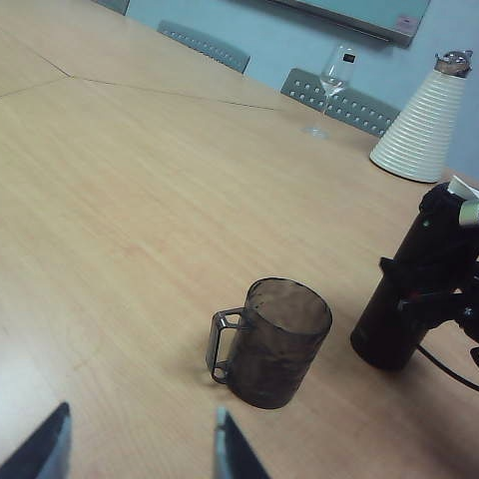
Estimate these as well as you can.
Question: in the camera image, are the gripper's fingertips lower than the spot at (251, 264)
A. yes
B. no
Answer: A

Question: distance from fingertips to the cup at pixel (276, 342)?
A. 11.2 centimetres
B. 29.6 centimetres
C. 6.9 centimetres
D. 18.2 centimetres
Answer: D

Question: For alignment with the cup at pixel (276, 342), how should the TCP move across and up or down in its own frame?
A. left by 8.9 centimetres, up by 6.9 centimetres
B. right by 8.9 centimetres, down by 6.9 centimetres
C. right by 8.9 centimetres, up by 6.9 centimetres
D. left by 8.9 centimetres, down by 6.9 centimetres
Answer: B

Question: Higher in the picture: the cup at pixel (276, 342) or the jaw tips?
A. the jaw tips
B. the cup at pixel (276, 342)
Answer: B

